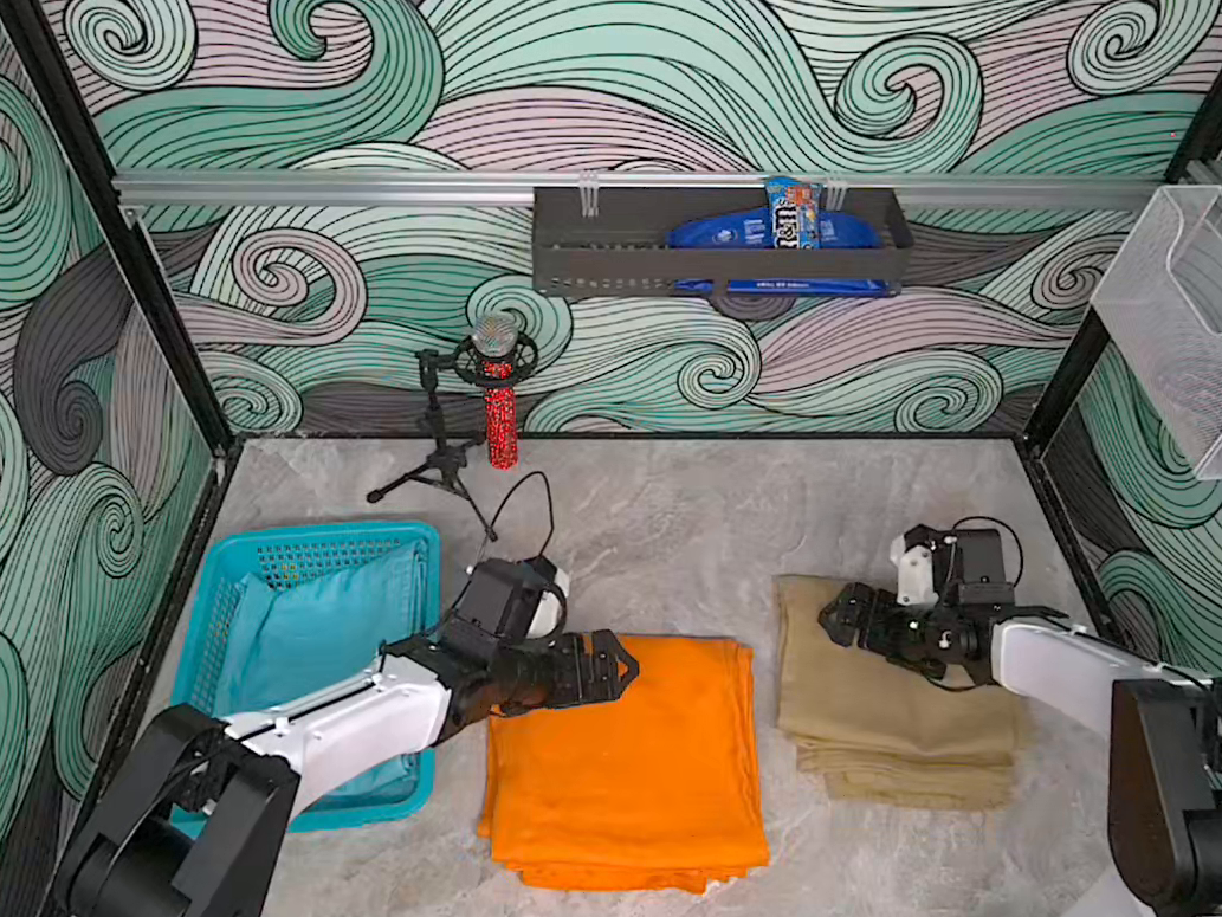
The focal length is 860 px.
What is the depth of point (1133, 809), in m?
0.503
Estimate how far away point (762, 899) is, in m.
0.838
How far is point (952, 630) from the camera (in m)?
0.732
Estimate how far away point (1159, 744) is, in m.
0.487
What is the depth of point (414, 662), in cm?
65.5
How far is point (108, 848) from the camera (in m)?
0.462
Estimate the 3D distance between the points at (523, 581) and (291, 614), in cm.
39.1
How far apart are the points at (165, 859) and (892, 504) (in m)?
0.955
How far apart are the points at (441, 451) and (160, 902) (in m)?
0.719
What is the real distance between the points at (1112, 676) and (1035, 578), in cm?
58.1
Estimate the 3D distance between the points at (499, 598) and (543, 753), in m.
0.273
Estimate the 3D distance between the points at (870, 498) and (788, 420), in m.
0.170
